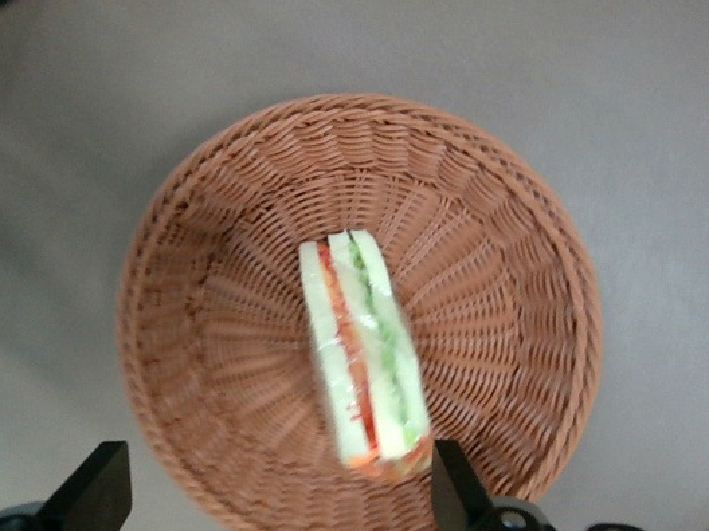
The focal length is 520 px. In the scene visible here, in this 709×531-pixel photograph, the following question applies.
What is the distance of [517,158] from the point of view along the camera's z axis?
11.38 inches

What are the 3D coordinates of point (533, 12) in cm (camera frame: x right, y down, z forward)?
(11.1, -15.7, 32.6)

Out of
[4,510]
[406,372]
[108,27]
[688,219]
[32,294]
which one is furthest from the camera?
[4,510]

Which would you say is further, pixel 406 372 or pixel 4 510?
pixel 4 510

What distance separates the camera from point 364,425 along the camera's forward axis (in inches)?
9.53

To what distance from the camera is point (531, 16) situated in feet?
1.072

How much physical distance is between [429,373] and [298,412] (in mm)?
94

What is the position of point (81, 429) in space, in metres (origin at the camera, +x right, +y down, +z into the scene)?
(-0.216, 0.130, 0.402)

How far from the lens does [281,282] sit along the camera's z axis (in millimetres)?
353

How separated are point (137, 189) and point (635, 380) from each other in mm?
368

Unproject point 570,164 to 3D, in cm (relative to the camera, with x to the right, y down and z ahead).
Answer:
(13.7, -6.5, 33.5)

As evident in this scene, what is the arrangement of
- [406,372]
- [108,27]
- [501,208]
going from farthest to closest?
[108,27], [501,208], [406,372]

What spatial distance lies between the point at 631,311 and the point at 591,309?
0.228 ft

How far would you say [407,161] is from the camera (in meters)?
0.326

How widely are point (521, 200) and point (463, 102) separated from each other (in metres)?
0.086

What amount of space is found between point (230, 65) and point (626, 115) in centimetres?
25.8

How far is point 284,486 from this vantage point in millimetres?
357

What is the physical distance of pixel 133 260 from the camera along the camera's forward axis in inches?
12.47

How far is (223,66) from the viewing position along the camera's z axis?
13.86 inches

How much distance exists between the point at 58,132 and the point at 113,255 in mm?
96

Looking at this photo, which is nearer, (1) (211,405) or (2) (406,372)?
(2) (406,372)

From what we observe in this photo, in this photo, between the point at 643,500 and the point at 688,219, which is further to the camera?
the point at 643,500

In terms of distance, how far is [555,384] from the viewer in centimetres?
31.4
